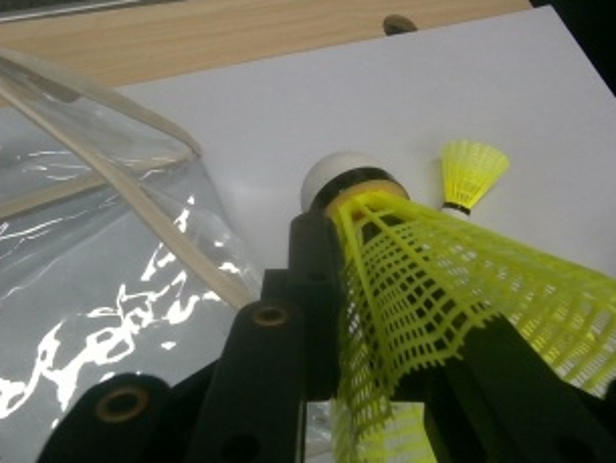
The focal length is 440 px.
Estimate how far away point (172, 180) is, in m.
0.358
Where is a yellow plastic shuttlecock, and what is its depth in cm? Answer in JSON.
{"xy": [473, 160], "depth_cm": 40.1}
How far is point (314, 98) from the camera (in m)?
0.433
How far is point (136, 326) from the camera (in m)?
0.316
